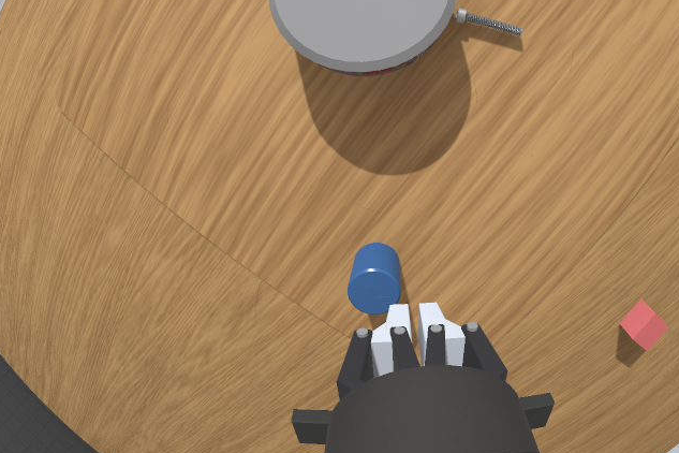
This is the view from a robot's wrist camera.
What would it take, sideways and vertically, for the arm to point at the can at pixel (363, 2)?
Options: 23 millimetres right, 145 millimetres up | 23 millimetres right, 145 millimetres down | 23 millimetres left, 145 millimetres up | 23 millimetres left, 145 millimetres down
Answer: 23 millimetres left, 145 millimetres up
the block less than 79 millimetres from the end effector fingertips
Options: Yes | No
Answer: No
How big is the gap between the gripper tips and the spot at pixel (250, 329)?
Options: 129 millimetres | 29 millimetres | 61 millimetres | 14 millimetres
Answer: 129 millimetres
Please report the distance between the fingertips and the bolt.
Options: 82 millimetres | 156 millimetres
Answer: 156 millimetres
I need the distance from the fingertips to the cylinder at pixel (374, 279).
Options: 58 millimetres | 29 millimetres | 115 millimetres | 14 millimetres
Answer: 29 millimetres
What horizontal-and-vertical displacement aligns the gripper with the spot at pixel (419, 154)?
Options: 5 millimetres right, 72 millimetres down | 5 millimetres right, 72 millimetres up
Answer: 5 millimetres right, 72 millimetres up
